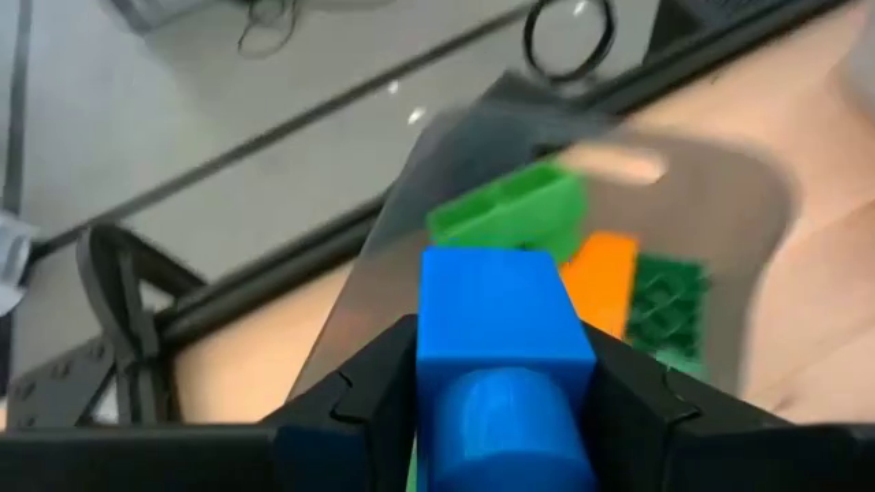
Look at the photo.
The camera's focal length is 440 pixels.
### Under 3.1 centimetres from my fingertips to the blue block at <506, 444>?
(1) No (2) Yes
(1)

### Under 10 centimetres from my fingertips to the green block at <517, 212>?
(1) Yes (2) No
(1)

